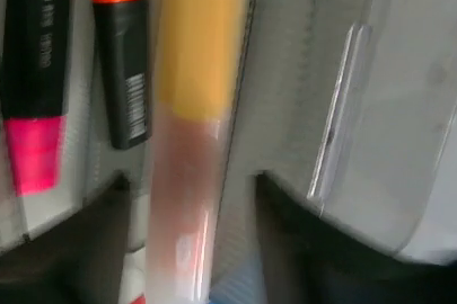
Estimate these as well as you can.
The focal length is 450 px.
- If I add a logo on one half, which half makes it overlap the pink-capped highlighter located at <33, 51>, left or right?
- Left
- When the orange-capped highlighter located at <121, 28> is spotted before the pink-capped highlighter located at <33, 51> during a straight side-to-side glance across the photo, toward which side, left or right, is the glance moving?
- Left
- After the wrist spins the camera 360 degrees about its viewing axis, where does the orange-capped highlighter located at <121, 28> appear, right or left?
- Left
